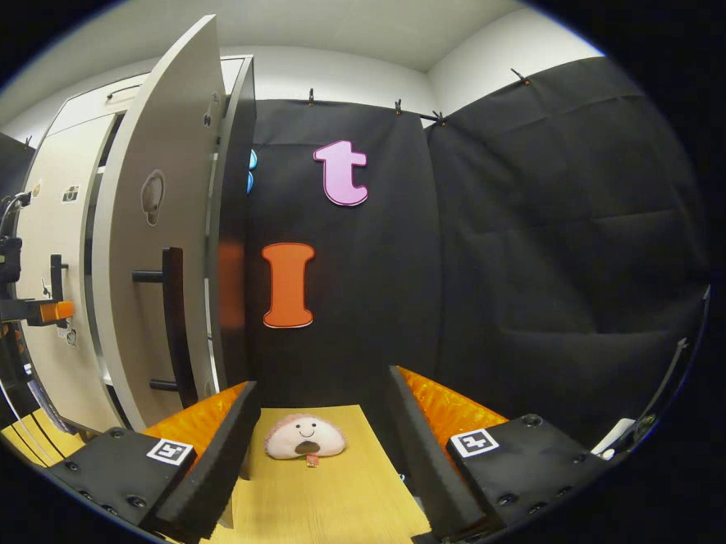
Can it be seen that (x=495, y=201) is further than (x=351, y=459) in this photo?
Yes

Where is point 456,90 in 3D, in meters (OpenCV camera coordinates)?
(0.674, -1.298, 1.227)

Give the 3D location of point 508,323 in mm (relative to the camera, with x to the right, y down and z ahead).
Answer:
(469, 180, 734)

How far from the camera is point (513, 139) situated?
0.660 m

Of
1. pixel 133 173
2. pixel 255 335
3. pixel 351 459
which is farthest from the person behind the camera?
pixel 255 335

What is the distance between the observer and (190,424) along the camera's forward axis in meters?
0.077

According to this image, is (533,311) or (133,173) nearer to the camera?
(133,173)

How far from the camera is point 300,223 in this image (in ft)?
2.516

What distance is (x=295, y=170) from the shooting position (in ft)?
2.507

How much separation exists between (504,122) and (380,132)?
1.569 feet

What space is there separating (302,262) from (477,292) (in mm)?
593

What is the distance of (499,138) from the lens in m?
0.710

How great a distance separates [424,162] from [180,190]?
0.906m

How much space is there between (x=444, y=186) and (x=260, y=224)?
69.4 cm

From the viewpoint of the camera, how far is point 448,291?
931 mm

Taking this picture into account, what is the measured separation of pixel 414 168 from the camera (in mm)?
894

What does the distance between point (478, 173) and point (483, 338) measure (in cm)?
64.6

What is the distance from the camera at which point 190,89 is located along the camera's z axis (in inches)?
6.18

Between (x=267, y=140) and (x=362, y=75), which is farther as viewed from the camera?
(x=362, y=75)

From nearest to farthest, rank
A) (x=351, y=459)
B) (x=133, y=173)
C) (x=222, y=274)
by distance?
(x=133, y=173) < (x=222, y=274) < (x=351, y=459)

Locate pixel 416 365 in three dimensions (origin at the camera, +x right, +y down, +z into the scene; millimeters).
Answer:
(200, 374, 869)

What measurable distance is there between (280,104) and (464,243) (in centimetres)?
88.9

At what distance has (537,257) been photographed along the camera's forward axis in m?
0.660
